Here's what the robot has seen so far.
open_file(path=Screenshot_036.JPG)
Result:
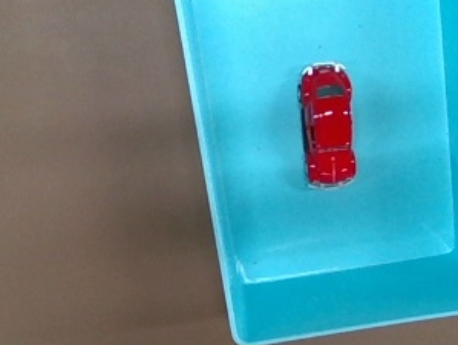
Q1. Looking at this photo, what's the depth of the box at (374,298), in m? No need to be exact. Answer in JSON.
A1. {"answer_m": 0.54}

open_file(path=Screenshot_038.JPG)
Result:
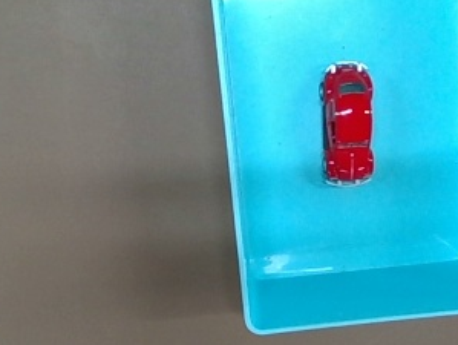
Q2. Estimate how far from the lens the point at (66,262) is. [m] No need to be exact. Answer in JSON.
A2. {"answer_m": 0.59}

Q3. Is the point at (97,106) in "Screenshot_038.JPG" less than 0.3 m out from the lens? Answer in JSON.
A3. {"answer": false}

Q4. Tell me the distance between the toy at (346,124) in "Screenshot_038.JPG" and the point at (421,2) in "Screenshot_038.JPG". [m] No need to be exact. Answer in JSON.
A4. {"answer_m": 0.14}

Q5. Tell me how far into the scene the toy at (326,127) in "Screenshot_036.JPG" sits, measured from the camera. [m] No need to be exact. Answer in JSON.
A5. {"answer_m": 0.52}

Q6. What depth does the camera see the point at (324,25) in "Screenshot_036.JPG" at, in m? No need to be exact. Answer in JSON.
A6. {"answer_m": 0.54}

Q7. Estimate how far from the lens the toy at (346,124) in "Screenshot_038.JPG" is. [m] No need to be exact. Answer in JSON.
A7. {"answer_m": 0.53}

